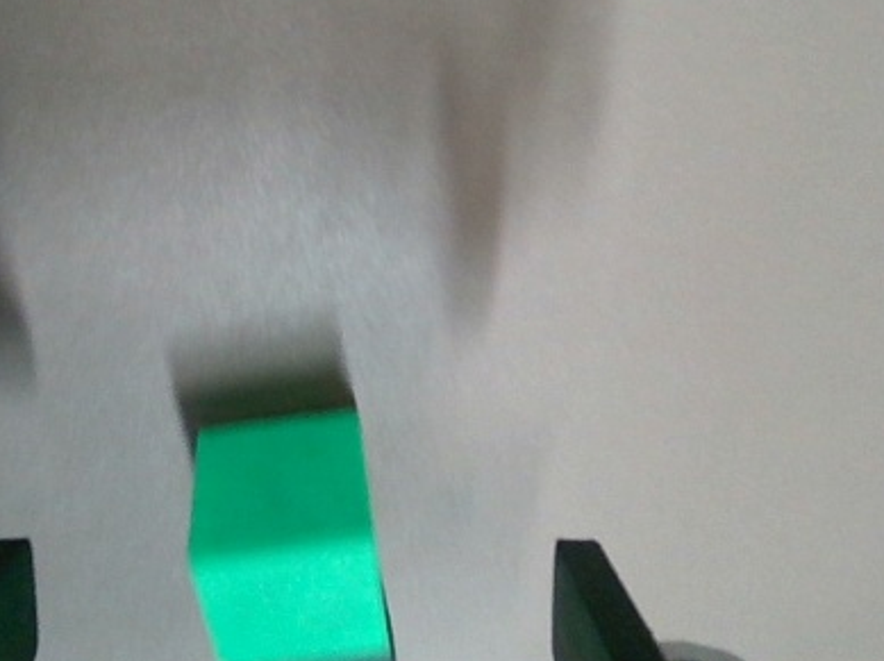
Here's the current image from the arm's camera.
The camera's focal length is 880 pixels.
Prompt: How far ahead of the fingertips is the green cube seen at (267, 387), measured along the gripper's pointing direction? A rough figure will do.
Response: About 3 cm.

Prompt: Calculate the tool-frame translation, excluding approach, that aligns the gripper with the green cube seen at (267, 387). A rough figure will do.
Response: 1 cm left; 3 cm up.

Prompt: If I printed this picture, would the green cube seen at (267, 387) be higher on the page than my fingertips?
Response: Yes.

